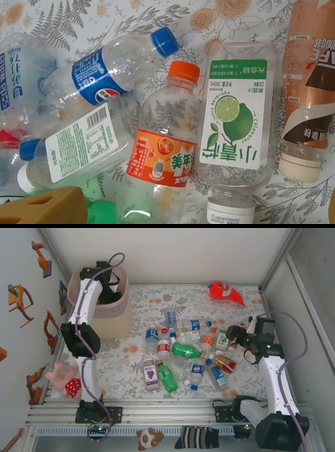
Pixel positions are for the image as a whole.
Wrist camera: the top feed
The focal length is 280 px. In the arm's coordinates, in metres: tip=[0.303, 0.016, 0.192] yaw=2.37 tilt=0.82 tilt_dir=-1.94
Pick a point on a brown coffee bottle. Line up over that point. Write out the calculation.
Brown coffee bottle: pixel (320, 62)
Going straight down, the gripper lands at: (285, 186)
Gap right in the image ≈ 0.040 m
Gap up in the image ≈ 0.089 m
Image right, in the arm's axes = (cos(yaw), sin(yaw)) = (cos(2.37), sin(2.37)) = (-0.717, 0.697)
Image up, in the arm's axes = (-sin(yaw), cos(yaw)) = (-0.697, -0.717)
Move = gap right × image right + gap up × image up = 0.040 × (-0.717, 0.697) + 0.089 × (-0.697, -0.717) = (-0.091, -0.036) m
Target = tip + move = (0.303, 0.016) + (-0.091, -0.036) = (0.212, -0.020) m
Distance to move = √((-0.091)² + (-0.036)²) = 0.098 m
Lined up before the move (within 0.02 m)? 0.098 ≥ 0.02, so no
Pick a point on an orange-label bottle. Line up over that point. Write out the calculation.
Orange-label bottle: pixel (164, 155)
Going straight down, the gripper lands at: (285, 186)
Gap right in the image ≈ -0.092 m
Gap up in the image ≈ 0.027 m
Image right, in the arm's axes = (cos(yaw), sin(yaw)) = (cos(2.37), sin(2.37)) = (-0.717, 0.697)
Image up, in the arm's axes = (-sin(yaw), cos(yaw)) = (-0.697, -0.717)
Move = gap right × image right + gap up × image up = -0.092 × (-0.717, 0.697) + 0.027 × (-0.697, -0.717) = (0.047, -0.083) m
Target = tip + move = (0.303, 0.016) + (0.047, -0.083) = (0.350, -0.067) m
Distance to move = √(0.047² + (-0.083)²) = 0.095 m
Lined up before the move (within 0.02 m)? 0.095 ≥ 0.02, so no
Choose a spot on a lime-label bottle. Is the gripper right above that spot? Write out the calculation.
Lime-label bottle: pixel (233, 123)
Going straight down, the gripper lands at: (285, 186)
Gap right in the image ≈ -0.033 m
Gap up in the image ≈ 0.052 m
Image right, in the arm's axes = (cos(yaw), sin(yaw)) = (cos(2.37), sin(2.37)) = (-0.717, 0.697)
Image up, in the arm's axes = (-sin(yaw), cos(yaw)) = (-0.697, -0.717)
Move = gap right × image right + gap up × image up = -0.033 × (-0.717, 0.697) + 0.052 × (-0.697, -0.717) = (-0.013, -0.060) m
Target = tip + move = (0.303, 0.016) + (-0.013, -0.060) = (0.290, -0.044) m
Distance to move = √((-0.013)² + (-0.060)²) = 0.061 m
Lined up (within 0.02 m)? 0.061 ≥ 0.02, so no
